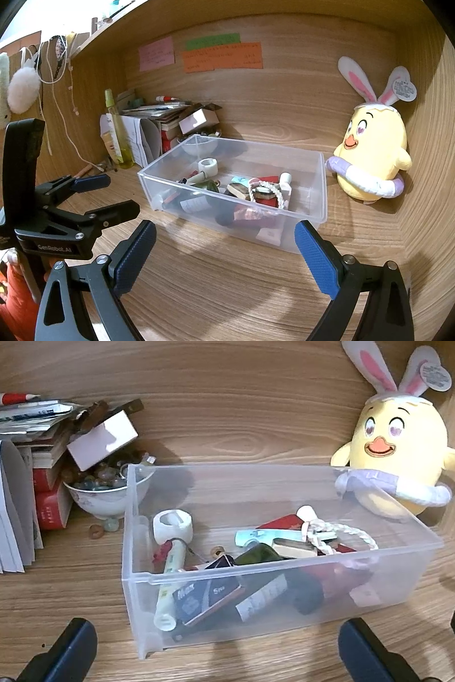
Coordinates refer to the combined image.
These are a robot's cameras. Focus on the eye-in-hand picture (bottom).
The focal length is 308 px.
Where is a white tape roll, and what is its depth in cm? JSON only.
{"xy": [172, 524], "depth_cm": 31.0}
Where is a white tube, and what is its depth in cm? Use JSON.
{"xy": [168, 593], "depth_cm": 16.7}
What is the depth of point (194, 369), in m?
0.343
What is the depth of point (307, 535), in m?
0.280
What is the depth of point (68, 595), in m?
0.241
